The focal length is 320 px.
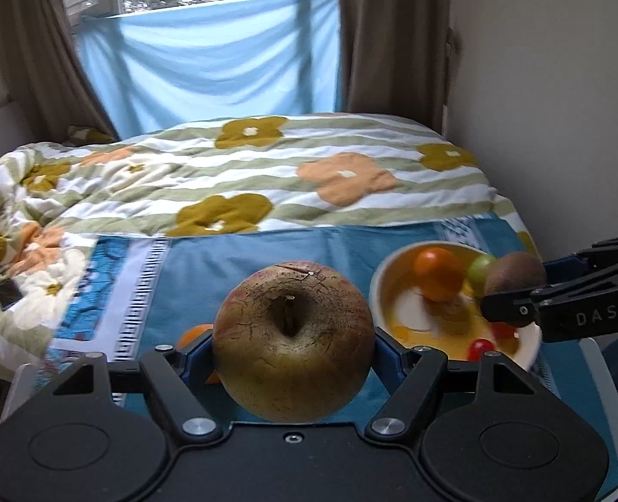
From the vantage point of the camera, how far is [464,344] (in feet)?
1.016

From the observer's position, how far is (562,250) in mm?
783

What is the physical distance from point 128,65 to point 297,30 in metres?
0.870

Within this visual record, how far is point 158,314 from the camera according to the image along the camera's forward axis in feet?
1.139

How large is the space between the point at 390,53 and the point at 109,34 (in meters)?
1.385

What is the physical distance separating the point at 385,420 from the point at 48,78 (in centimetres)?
192.6

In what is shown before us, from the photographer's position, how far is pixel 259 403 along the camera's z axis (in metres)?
0.112

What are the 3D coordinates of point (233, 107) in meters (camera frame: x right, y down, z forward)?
(-0.380, -0.743, 1.510)

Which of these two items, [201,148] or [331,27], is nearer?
[201,148]

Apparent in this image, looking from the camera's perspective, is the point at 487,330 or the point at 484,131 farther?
the point at 484,131

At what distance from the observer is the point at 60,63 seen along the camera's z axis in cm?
102.7

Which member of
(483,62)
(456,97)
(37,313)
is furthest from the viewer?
(456,97)

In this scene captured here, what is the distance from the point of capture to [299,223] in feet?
2.583

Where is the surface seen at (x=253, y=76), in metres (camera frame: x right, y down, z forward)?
(-0.270, -0.879, 1.424)

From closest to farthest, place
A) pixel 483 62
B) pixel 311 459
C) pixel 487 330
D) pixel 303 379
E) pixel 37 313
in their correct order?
1. pixel 311 459
2. pixel 303 379
3. pixel 487 330
4. pixel 37 313
5. pixel 483 62

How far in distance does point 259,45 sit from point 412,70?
29.45 inches

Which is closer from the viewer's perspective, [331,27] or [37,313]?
[37,313]

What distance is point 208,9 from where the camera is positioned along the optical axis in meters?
1.151

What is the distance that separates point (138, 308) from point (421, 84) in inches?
60.94

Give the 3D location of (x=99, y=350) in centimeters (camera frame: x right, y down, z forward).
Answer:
(-24.3, 11.4, 30.2)

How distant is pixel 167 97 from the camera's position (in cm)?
140.6

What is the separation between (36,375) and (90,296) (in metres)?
0.138

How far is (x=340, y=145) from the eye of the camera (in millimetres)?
1077
